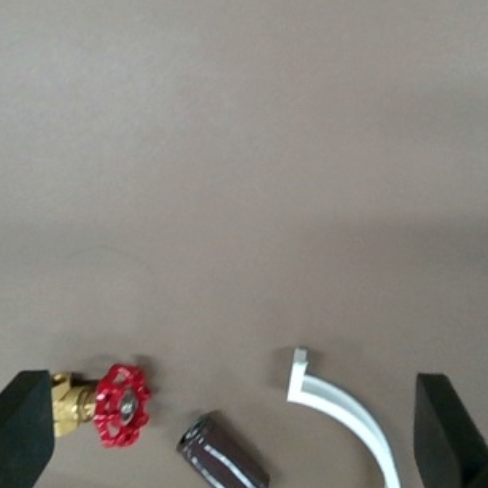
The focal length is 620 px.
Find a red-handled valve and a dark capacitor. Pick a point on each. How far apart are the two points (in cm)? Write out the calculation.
Red-handled valve: pixel (112, 407), depth ~ 37.8 cm
Dark capacitor: pixel (224, 461), depth ~ 40.3 cm
Offset across the image ~ 8.1 cm
Depth offset = 40.3 - 37.8 = 2.5 cm
Distance = sqrt(offset across the image**2 + depth offset**2) = sqrt(8.1**2 + 2.5**2) = 8.5 cm
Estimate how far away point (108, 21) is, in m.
0.39
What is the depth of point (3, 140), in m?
0.41
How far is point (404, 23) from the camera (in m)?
0.38
